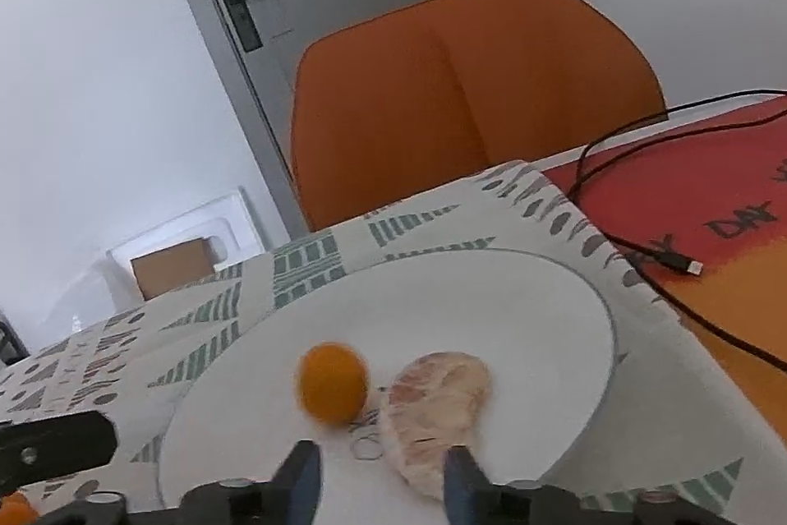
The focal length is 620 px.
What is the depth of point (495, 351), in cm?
28.4
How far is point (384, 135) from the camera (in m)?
0.725
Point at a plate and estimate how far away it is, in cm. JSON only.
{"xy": [543, 326], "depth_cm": 26.9}
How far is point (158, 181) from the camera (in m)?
1.652
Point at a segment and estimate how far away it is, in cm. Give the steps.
Position in the image: (436, 408)
Endpoints: (379, 405), (476, 435)
Size in the image = sqrt((476 - 379)^2 + (435 - 405)^2) = 102 px
Actual size ≈ 4.3 cm
Depth = focal length * actual size / size in the image = 620 * 4.3 / 102 = 26.1 cm
